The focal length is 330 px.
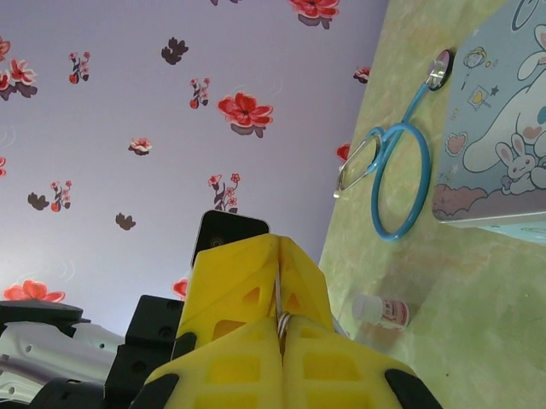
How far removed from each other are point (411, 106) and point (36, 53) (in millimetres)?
718

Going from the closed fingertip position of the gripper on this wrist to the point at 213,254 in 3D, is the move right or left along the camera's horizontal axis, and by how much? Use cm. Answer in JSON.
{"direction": "left", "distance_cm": 2.2}

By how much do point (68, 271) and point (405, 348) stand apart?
673mm

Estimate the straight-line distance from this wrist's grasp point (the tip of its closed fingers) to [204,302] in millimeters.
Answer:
27

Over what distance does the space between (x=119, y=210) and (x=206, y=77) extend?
334 millimetres

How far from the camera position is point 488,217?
0.540 ft

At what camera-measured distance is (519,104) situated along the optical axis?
0.16 m

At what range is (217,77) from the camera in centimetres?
69.9

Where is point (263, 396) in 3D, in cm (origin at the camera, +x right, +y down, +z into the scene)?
(-0.2, 3.3, 5.7)

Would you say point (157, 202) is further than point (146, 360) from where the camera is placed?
Yes

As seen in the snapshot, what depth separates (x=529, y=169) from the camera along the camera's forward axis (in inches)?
5.80

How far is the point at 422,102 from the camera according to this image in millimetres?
411

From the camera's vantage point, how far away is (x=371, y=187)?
50.6 centimetres

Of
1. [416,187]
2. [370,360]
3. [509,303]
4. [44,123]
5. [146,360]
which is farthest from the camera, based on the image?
[44,123]

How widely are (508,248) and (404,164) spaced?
20.1cm

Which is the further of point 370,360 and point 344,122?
point 344,122

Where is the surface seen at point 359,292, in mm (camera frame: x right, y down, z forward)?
(116, 121, 456)

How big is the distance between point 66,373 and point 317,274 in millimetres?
276

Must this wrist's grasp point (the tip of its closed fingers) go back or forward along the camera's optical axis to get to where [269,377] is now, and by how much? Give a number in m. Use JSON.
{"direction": "back", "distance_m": 0.031}

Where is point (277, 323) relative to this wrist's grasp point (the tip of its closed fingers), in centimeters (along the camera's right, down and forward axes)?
(-0.1, -0.6, -0.7)

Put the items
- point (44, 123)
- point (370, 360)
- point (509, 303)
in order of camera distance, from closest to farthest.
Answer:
point (370, 360), point (509, 303), point (44, 123)

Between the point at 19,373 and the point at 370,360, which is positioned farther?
the point at 19,373

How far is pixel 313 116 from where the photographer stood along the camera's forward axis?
0.72 metres

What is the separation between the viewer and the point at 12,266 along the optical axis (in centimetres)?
68.0

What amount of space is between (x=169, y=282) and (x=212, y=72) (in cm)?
45.6

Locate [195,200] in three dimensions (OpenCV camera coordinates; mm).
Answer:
(-169, -9, 708)

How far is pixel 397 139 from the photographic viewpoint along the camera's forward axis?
0.45 meters
